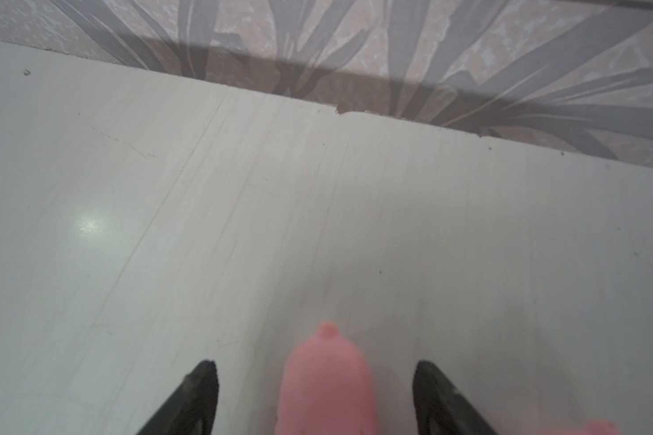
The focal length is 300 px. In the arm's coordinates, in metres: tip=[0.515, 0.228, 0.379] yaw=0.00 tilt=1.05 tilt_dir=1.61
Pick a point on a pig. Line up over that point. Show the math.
Pig: at (326, 396)
Spot straight below the gripper: (307, 374)
Offset right in the image ≈ 0.006 m
Offset up in the image ≈ -0.006 m
Image right, in the arm's axes = (cos(yaw), sin(yaw)) = (cos(0.00), sin(0.00)) = (1.000, 0.000)
Image up, in the arm's axes = (-sin(yaw), cos(yaw)) = (0.000, 1.000)
Move = offset right × image right + offset up × image up = 0.006 × (1.000, 0.000) + (-0.006) × (0.000, 1.000) = (0.006, -0.006) m
New position = tip + move = (0.515, 0.228) + (0.006, -0.006) = (0.521, 0.222) m
Length of the move = √(0.006² + (-0.006)²) = 0.008 m
Already lined up (within 0.02 m)? 0.008 < 0.02, so yes
